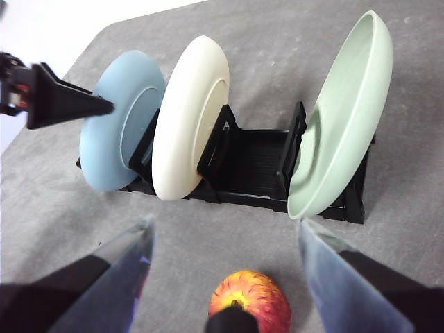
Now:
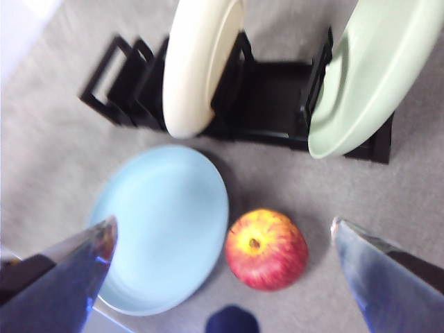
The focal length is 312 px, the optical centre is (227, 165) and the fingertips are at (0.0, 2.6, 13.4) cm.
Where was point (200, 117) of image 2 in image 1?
[187, 181]
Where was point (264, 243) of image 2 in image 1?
[245, 304]
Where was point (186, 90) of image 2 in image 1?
[173, 158]
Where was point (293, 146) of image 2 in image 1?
[275, 207]
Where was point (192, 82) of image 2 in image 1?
[178, 151]
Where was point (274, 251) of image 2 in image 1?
[254, 312]
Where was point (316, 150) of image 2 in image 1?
[294, 210]
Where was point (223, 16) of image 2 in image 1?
[206, 96]
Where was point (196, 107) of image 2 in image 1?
[182, 173]
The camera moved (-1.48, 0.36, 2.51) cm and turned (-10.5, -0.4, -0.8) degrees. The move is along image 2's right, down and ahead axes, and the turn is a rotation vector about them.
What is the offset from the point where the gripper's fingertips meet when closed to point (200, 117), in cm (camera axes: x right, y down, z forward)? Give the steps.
Same point in image 1: (187, 181)
Lens distortion: small
With the camera's turn undone = (187, 181) rotated by (10.5, 0.4, 0.8) degrees = (189, 123)
Disparity in x = 189 - 200 = -11 px
Pixels from centre = 189 - 227 = -38 px
Depth = (focal length × move right - pixels from centre × move ahead) / disparity = (312 × (-1.48) - (-38) × 2.51) / (-11) = (-461.76 - (-95.38)) / (-11) = -366.38 / (-11) = 33.3 cm
Right of the camera = (x - centre x) × depth / focal length = (200 - 227) × 33.3 / 312 = -2.9 cm
Down from the camera = (y - centre y) × depth / focal length = (117 - 165) × 33.3 / 312 = -5.1 cm
From the fingertips = (right, down, depth) - fingertips = (-2.9, -5.1, 33.3) - (0.0, 2.6, 13.4) = (-2.9, -7.7, 19.9) cm
Between the fingers? no
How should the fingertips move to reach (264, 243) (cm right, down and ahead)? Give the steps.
Same point in image 1: (245, 304)
Lens distortion: small
With the camera's turn undone = (245, 304) rotated by (10.5, 0.4, 0.8) degrees = (245, 240)
Disparity in x = 245 - 264 = -19 px
Pixels from centre = 245 - 227 = 18 px
Depth = (focal length × move right - pixels from centre × move ahead) / disparity = (312 × (-1.48) - 18 × 2.51) / (-19) = (-461.76 - 45.18) / (-19) = -506.94 / (-19) = 26.7 cm
Right of the camera = (x - centre x) × depth / focal length = (264 - 227) × 26.7 / 312 = 3.2 cm
Down from the camera = (y - centre y) × depth / focal length = (243 - 165) × 26.7 / 312 = 6.7 cm
From the fingertips = (right, down, depth) - fingertips = (3.2, 6.7, 26.7) - (0.0, 2.6, 13.4) = (3.2, 4.1, 13.3) cm
Between the fingers? no
